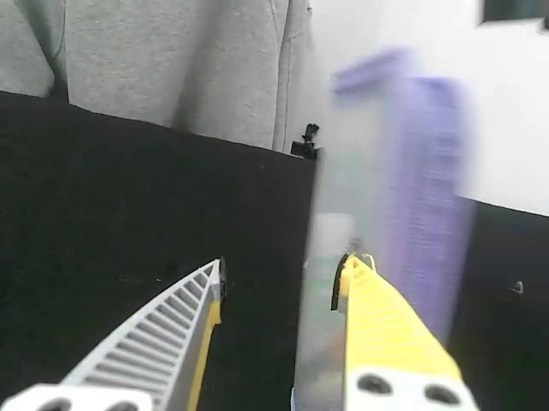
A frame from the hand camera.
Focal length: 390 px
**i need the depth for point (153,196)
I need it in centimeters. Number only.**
39.8

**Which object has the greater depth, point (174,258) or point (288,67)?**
point (288,67)

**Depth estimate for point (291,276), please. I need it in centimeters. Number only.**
41.0

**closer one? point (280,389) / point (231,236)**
point (280,389)

